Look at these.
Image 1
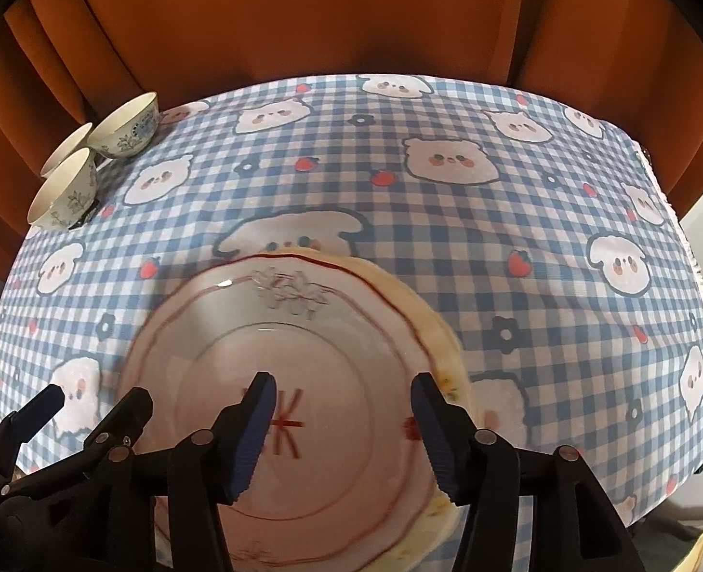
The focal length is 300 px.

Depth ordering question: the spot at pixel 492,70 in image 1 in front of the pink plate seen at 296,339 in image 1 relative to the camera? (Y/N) N
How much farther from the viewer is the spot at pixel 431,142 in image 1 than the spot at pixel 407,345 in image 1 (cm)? 15.0
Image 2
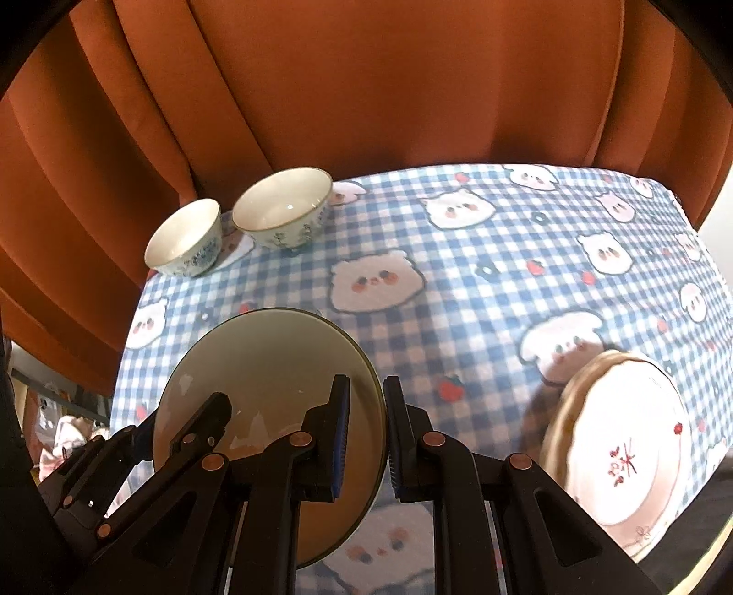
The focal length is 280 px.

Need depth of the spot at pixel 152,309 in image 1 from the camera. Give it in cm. 20.6
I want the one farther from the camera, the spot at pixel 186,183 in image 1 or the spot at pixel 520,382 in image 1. spot at pixel 186,183 in image 1
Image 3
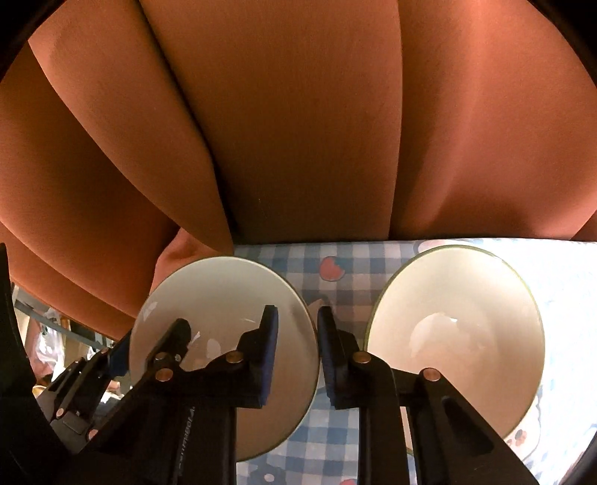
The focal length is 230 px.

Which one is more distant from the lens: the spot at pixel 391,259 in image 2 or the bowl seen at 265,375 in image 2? spot at pixel 391,259 in image 2
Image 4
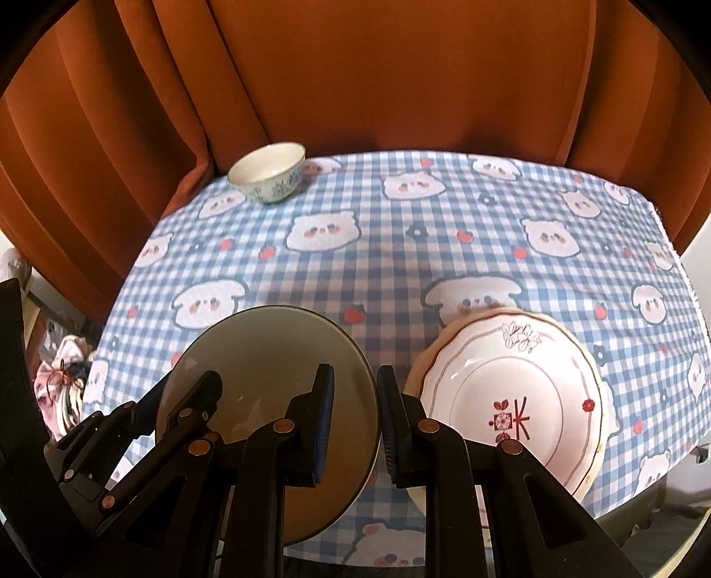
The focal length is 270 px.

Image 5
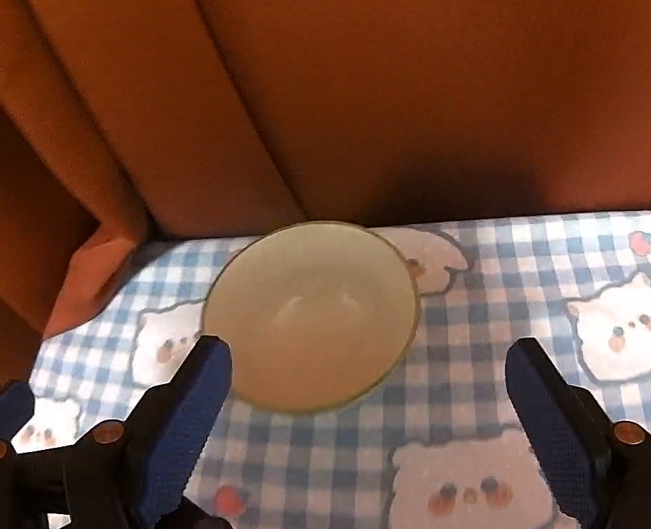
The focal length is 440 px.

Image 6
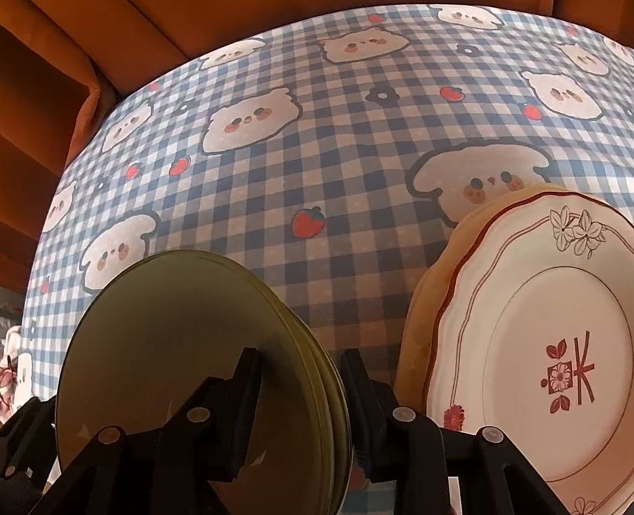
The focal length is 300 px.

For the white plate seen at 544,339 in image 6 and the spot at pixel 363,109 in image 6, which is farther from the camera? spot at pixel 363,109 in image 6
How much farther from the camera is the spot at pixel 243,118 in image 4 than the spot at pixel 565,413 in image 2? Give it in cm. 20.5
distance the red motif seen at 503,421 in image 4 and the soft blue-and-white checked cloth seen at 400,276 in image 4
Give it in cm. 18.5
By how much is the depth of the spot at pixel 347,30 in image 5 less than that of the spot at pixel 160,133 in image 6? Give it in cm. 8.5
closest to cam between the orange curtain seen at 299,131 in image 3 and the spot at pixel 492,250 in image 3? orange curtain seen at 299,131 in image 3
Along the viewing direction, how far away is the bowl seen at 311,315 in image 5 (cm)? 27.7
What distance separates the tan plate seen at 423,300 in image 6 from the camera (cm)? 12.0
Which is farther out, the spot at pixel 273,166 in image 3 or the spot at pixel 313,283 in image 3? spot at pixel 313,283 in image 3
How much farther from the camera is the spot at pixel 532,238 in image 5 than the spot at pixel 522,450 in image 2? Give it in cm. 12.5
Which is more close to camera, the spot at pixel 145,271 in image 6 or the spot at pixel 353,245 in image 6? spot at pixel 145,271 in image 6
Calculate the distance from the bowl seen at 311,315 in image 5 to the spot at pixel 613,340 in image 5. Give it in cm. 20.8
